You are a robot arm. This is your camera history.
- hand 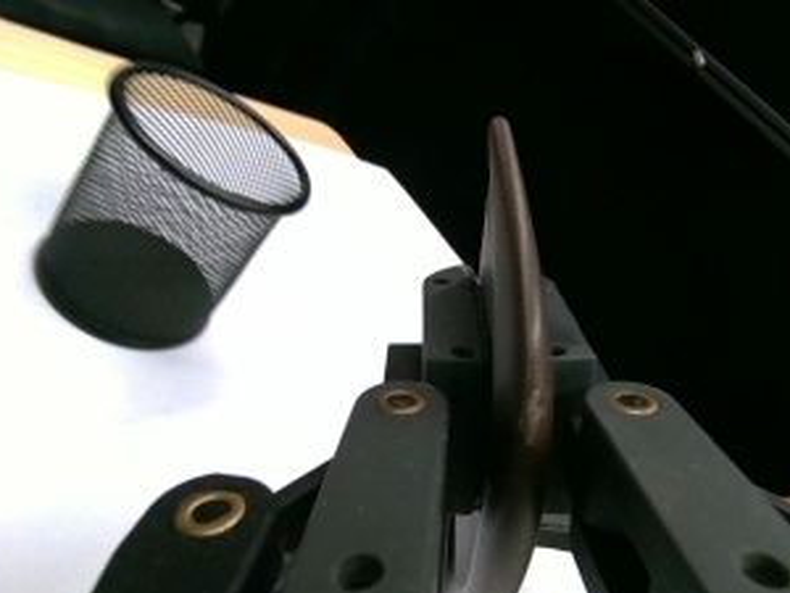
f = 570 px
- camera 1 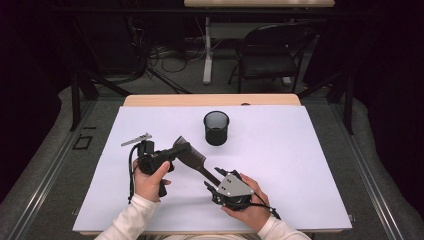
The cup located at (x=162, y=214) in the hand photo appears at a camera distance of 8.8 in.
